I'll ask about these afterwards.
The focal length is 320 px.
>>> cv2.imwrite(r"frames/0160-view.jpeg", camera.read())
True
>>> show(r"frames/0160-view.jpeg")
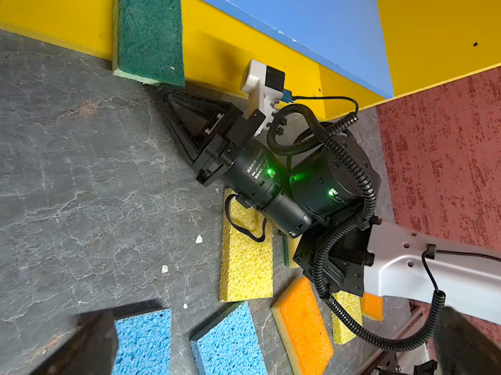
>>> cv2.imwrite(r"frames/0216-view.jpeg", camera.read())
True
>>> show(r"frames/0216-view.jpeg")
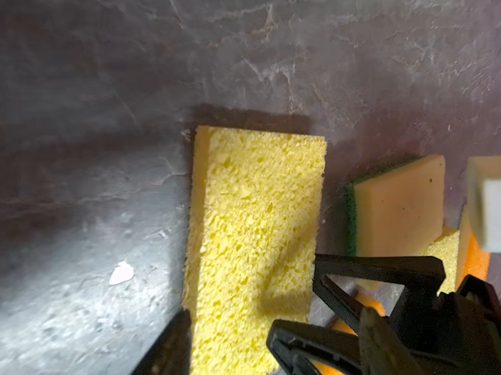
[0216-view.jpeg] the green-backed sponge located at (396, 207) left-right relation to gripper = right
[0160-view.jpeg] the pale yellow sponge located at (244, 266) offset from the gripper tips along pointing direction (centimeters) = 22
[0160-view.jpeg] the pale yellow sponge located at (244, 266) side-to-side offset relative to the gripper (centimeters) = left by 3
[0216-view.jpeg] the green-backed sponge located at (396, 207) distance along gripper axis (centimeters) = 13
